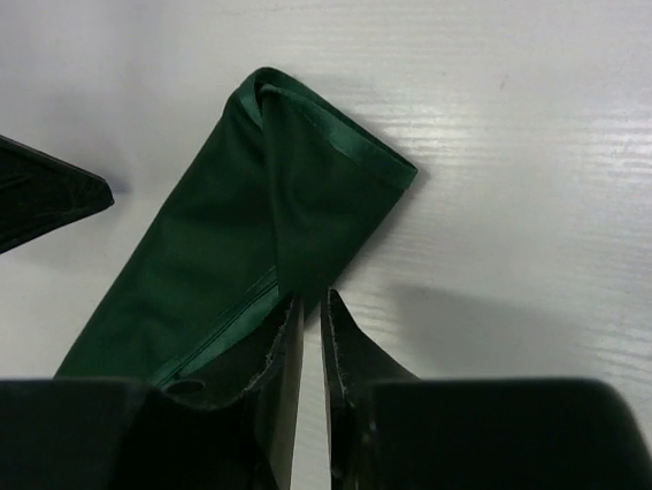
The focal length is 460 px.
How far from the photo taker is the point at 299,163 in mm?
174

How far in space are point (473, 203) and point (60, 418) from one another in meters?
0.152

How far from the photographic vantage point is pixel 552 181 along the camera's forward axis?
0.501 feet

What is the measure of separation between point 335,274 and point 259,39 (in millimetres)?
104

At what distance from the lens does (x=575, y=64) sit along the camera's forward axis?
14.6 cm

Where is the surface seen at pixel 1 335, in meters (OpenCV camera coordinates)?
(-0.207, 0.058, 0.288)

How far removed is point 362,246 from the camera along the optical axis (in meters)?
0.183

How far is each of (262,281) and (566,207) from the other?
12.0cm

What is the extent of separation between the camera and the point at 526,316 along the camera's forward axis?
0.527 feet

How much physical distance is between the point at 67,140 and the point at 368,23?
175 millimetres

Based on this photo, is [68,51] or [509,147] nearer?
[509,147]

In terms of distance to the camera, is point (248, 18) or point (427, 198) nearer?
point (427, 198)

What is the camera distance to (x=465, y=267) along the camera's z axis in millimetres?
168

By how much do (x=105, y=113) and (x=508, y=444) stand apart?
0.820ft

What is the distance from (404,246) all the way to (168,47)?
144mm

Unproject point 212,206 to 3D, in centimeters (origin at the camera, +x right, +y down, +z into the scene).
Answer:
(-5.0, -1.7, 19.9)

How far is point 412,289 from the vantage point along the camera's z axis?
0.176 m

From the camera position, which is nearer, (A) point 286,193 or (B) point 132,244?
(A) point 286,193

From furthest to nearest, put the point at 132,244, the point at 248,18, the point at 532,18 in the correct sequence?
the point at 132,244, the point at 248,18, the point at 532,18

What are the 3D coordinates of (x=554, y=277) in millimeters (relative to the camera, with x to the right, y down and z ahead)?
(79, 11, 156)

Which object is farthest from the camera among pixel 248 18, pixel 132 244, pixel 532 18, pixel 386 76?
pixel 132 244

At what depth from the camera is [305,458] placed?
0.673 ft

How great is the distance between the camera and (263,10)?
0.621 feet
